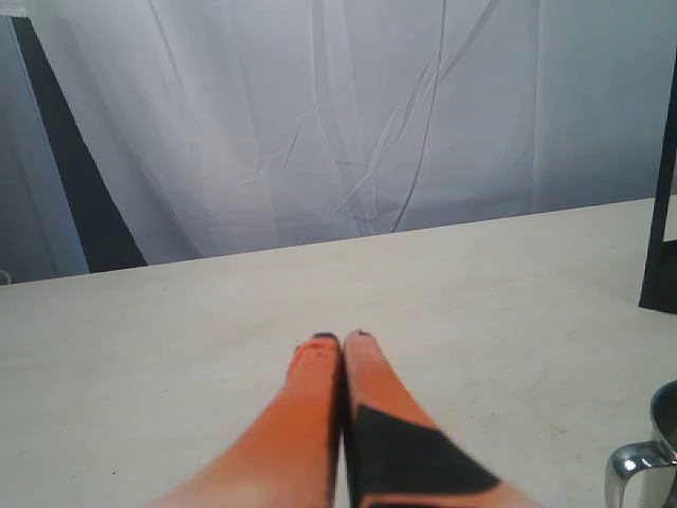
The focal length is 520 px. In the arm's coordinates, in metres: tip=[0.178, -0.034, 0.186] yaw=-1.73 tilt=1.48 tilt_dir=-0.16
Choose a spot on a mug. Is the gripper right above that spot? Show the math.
Mug: pixel (647, 460)
Going straight down, the gripper lands: below the image
Offset right in the image ≈ 0.140 m
Offset up in the image ≈ 0.083 m
Image right, in the arm's axes = (cos(yaw), sin(yaw)) = (cos(-1.73), sin(-1.73)) = (-0.159, -0.987)
Image up, in the arm's axes = (-sin(yaw), cos(yaw)) = (0.987, -0.159)
Move = offset right × image right + offset up × image up = 0.140 × (-0.159, -0.987) + 0.083 × (0.987, -0.159) = (0.060, -0.151) m
Target = tip + move = (0.178, -0.034) + (0.060, -0.151) = (0.238, -0.185) m
Length of the move = √(0.060² + (-0.151)²) = 0.162 m
Lined up (within 0.02 m)? 0.162 ≥ 0.02, so no
